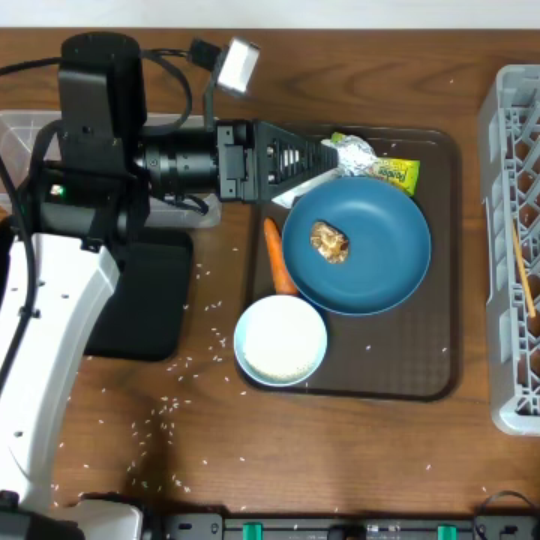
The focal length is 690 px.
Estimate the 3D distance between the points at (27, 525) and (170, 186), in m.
0.280
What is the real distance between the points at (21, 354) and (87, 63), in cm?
20.7
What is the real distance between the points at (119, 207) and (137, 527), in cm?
35.0
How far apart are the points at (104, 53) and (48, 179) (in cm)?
10.0
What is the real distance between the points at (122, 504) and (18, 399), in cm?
30.5
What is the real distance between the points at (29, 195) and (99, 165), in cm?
5.9
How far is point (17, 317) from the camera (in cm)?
44.5
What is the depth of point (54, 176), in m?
0.499
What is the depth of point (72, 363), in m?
0.469
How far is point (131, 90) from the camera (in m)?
0.511
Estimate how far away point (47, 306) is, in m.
0.450
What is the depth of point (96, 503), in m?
0.686
